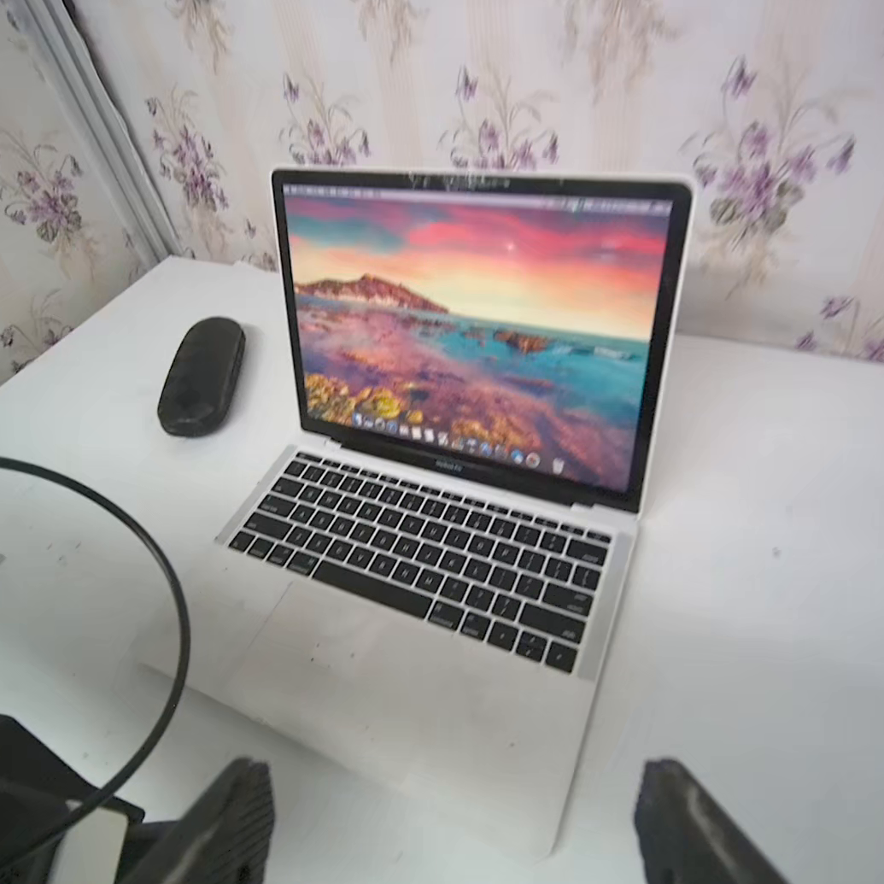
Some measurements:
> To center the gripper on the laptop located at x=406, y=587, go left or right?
Easy: left.
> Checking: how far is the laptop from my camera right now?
Its depth is about 40.5 cm.
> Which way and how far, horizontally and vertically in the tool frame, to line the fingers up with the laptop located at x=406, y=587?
It's 2.8 cm left and 16.7 cm down in the gripper's frame.
